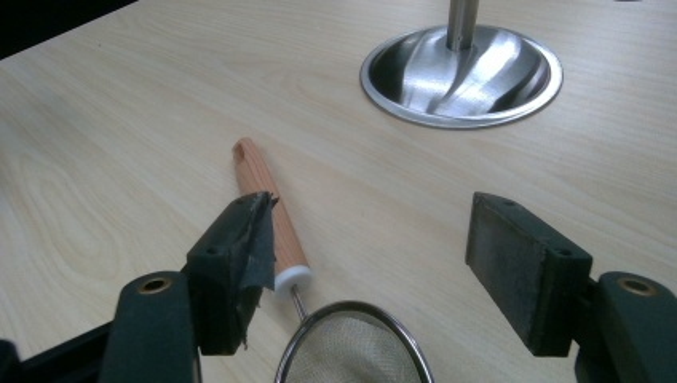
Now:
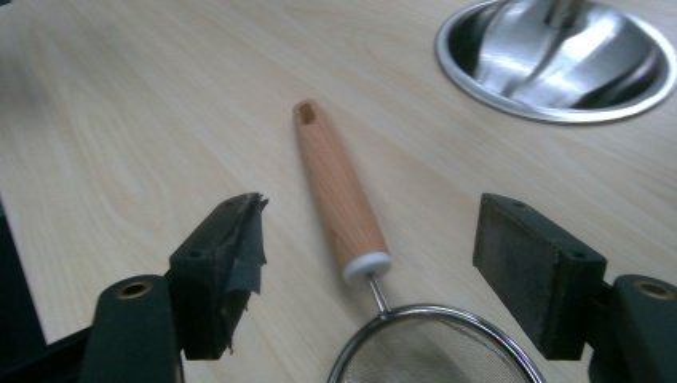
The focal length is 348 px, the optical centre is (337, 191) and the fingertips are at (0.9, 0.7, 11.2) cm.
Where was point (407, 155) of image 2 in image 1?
[341, 174]
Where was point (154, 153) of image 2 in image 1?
[106, 208]
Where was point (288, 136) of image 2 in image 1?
[232, 174]
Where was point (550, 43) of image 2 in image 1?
[458, 64]
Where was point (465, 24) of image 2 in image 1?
[384, 57]
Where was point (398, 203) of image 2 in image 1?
[334, 218]
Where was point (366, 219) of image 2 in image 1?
[290, 238]
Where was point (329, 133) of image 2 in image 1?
[264, 165]
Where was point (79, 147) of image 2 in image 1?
[30, 213]
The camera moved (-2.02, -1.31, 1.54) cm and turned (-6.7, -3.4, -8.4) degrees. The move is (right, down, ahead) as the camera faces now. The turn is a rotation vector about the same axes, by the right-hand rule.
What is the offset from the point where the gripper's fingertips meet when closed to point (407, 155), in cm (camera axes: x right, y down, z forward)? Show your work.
Match in image 1: (341, 174)
Lens distortion: small
Corrected for the turn = (341, 174) rotated by (6.7, 3.4, 8.4) degrees = (367, 135)
Shift in x = 367 − 407 = -40 px
Pixels from centre = 367 − 337 = 30 px
Depth = (focal length × move right − pixels from centre × move ahead) / shift = (348 × (-2.02) − 30 × 1.54) / (-40) = (-702.96 − 46.2) / (-40) = -749.16 / (-40) = 18.7 cm
Right of the camera = (x − centre x) × depth / focal length = (407 − 337) × 18.7 / 348 = 3.8 cm
Down from the camera = (y − centre y) × depth / focal length = (155 − 191) × 18.7 / 348 = -1.9 cm
From the fingertips = (right, down, depth) − fingertips = (3.8, -1.9, 18.7) − (0.9, 0.7, 11.2) = (2.9, -2.6, 7.5) cm
If I closed now, would that point be between the fingertips? no
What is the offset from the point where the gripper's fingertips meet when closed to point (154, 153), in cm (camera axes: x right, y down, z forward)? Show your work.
Match in image 1: (106, 208)
Lens distortion: small
Corrected for the turn = (106, 208) rotated by (6.7, 3.4, 8.4) degrees = (136, 136)
Shift in x = 136 − 154 = -18 px
Pixels from centre = 136 − 337 = -201 px
Depth = (focal length × move right − pixels from centre × move ahead) / shift = (348 × (-2.02) − (-201) × 1.54) / (-18) = (-702.96 − (-309.54)) / (-18) = -393.42 / (-18) = 21.9 cm
Right of the camera ≈ -11.7 cm
Down from the camera ≈ -2.3 cm
From the fingertips = (right, down, depth) − fingertips = (-11.7, -2.3, 21.9) − (0.9, 0.7, 11.2) = (-12.6, -3.0, 10.7) cm
If I closed now, would that point be between the fingertips? no
